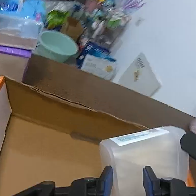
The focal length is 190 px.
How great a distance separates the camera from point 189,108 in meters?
0.908

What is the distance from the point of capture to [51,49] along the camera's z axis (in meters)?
1.688

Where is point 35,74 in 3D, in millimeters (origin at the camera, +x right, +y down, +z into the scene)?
(-130, -51, 383)

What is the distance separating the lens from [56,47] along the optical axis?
184.6cm

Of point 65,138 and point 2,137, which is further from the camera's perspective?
point 65,138

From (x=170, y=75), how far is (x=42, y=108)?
99.0 cm

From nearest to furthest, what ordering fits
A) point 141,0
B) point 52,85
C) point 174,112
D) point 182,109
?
point 52,85, point 174,112, point 182,109, point 141,0

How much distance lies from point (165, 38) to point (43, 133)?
3.986ft

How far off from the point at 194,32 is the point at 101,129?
1029 mm

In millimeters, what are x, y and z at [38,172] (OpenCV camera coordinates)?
(-85, 98, 239)

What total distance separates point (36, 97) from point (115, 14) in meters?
1.707

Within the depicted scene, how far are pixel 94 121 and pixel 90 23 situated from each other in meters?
1.946

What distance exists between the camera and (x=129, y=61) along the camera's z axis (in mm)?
1574

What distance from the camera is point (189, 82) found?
3.151ft

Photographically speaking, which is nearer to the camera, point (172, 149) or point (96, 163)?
point (172, 149)

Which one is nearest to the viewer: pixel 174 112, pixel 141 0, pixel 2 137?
pixel 2 137

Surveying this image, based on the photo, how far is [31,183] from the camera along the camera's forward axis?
0.222 meters

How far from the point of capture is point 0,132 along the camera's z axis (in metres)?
0.232

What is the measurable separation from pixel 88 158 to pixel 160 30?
1.300 metres

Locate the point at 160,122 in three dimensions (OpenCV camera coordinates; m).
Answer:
(0.172, 0.067, 0.506)

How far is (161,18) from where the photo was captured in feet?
4.505

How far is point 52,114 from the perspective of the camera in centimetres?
28.6

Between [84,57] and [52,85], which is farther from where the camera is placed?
[84,57]
